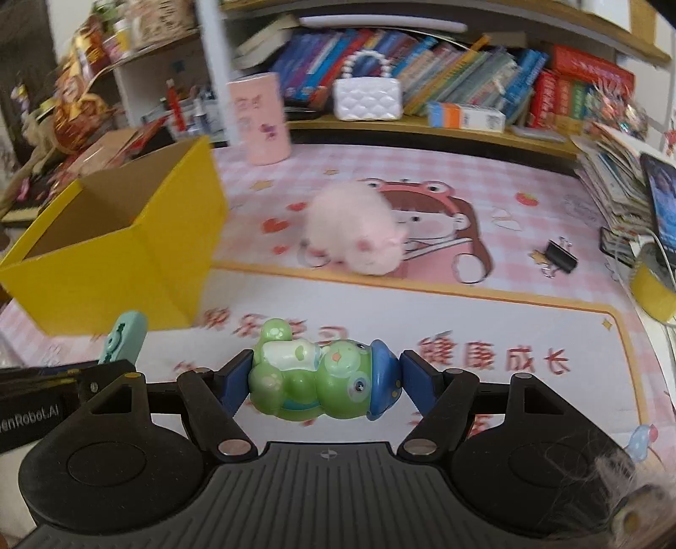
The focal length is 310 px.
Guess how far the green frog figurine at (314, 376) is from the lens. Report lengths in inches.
5.0 inches

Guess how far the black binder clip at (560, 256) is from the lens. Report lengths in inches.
10.9 inches

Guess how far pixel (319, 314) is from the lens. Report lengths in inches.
10.9 inches

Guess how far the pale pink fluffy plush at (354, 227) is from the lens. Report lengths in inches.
10.6 inches

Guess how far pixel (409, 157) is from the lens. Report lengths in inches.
19.8 inches

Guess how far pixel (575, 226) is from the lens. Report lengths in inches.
13.2 inches

